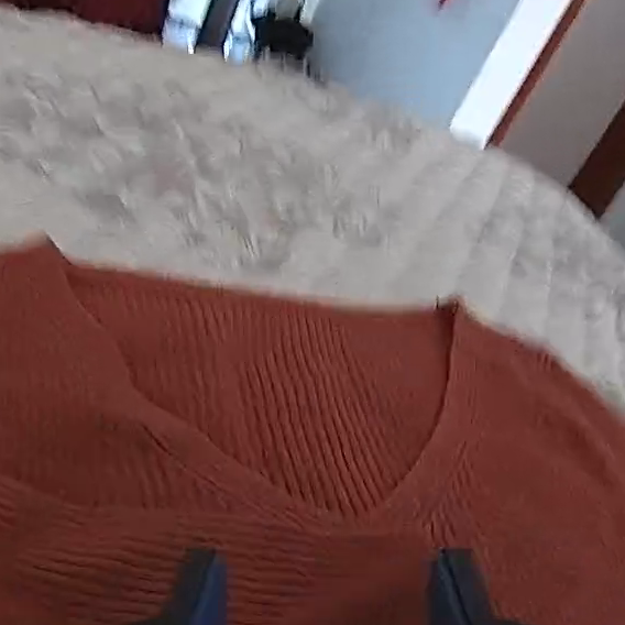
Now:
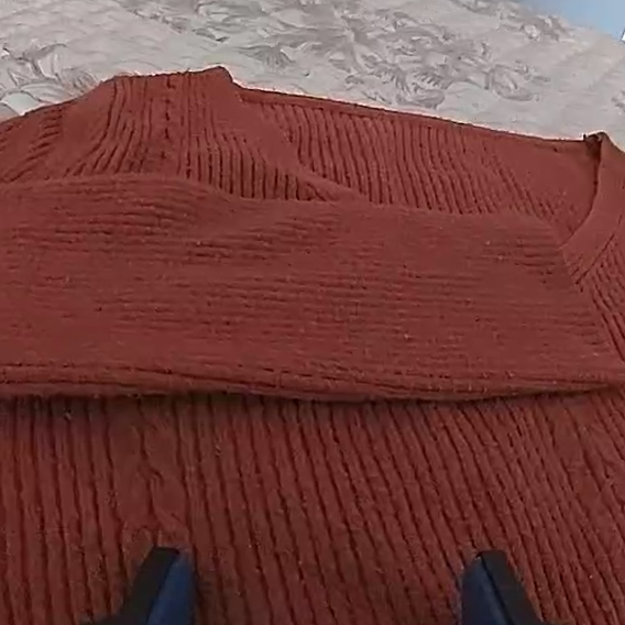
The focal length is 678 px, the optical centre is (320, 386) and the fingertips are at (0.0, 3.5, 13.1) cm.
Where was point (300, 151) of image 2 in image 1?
[133, 367]
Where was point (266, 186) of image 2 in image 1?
[93, 434]
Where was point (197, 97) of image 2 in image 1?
[20, 290]
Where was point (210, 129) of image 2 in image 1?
[33, 344]
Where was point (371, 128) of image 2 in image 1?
[210, 320]
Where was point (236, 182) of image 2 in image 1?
[59, 431]
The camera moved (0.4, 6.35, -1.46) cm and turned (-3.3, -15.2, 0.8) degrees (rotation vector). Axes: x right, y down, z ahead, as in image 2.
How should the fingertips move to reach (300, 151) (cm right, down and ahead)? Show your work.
In image 1: (133, 367)
Lens distortion: small
With the camera's turn undone = (133, 367) rotated by (3.3, 15.2, -0.8) degrees = (317, 330)
Disparity in y = 330 − 151 = 179 px
Pixels from centre = 330 − 386 = -56 px
Depth = (focal length × move down − pixels from centre × move ahead) ÷ disparity = (678 × 6.35 − (-56) × (-1.46)) ÷ 179 = (4305.3 − 81.76) ÷ 179 = 4223.54 ÷ 179 = 23.6 cm
Right of the camera ≈ -0.7 cm
Down from the camera ≈ -8.5 cm
Offset = (right, down, depth) − fingertips = (-0.7, -8.5, 23.6) − (0.0, 3.5, 13.1) = (-0.7, -12.0, 10.5) cm
Between the fingers? no
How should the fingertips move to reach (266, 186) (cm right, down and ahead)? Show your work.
In image 1: (93, 434)
Lens distortion: small
With the camera's turn undone = (93, 434) rotated by (3.3, 15.2, -0.8) degrees = (281, 395)
Disparity in y = 395 − 186 = 209 px
Pixels from centre = 395 − 386 = 9 px
Depth = (focal length × move down − pixels from centre × move ahead) ÷ disparity = (678 × 6.35 − 9 × (-1.46)) ÷ 209 = (4305.3 − (-13.14)) ÷ 209 = 4318.44 ÷ 209 = 20.7 cm
Right of the camera ≈ -1.7 cm
Down from the camera ≈ -6.3 cm
Offset = (right, down, depth) − fingertips = (-1.7, -6.3, 20.7) − (0.0, 3.5, 13.1) = (-1.7, -9.8, 7.6) cm
Between the fingers? no
